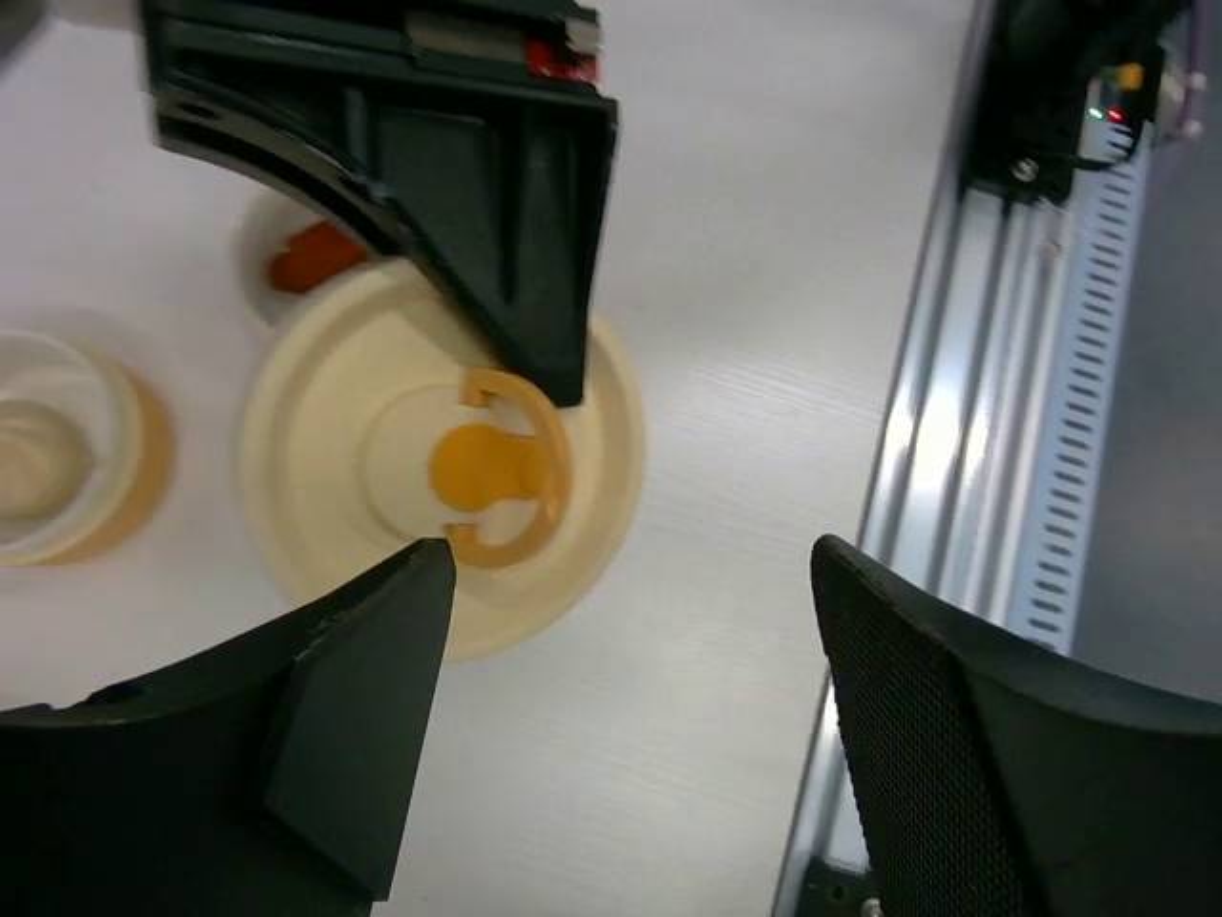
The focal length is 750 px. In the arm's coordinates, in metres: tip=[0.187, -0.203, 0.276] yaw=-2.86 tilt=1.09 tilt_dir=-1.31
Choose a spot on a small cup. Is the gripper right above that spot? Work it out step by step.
Small cup: pixel (86, 434)
Going straight down, the gripper lands at: (610, 602)
Offset right in the picture ~ -0.271 m
Offset up in the picture ~ 0.082 m
Picture right, in the arm's axes = (cos(yaw), sin(yaw)) = (cos(-2.86), sin(-2.86)) = (-0.961, -0.278)
Picture up, in the arm's axes = (-sin(yaw), cos(yaw)) = (0.278, -0.961)
Move = offset right * picture right + offset up * picture up = -0.271 * (-0.961, -0.278) + 0.082 * (0.278, -0.961) = (0.283, -0.003) m
New position = tip + move = (0.187, -0.203) + (0.283, -0.003) = (0.470, -0.206) m
Length of the move = sqrt(0.283**2 + (-0.003)**2) = 0.283 m
Lined up (within 0.02 m)? 0.283 >= 0.02, so no
